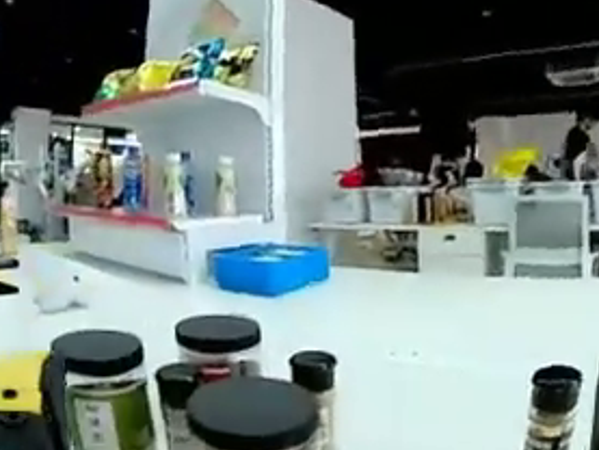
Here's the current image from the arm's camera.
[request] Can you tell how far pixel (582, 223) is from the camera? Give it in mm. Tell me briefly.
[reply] Pixel (582, 223) has a depth from the camera of 2029 mm.
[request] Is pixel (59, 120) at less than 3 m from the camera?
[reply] No.
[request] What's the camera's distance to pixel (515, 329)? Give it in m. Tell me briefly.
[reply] In camera coordinates, pixel (515, 329) has a depth of 0.708 m.
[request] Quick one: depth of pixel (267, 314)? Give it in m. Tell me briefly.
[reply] The z-distance from the camera to pixel (267, 314) is 0.914 m.
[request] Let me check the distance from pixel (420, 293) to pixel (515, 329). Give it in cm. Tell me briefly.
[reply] As the crow flies, pixel (420, 293) to pixel (515, 329) is 34.4 cm.
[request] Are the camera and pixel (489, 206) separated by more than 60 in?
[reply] Yes.
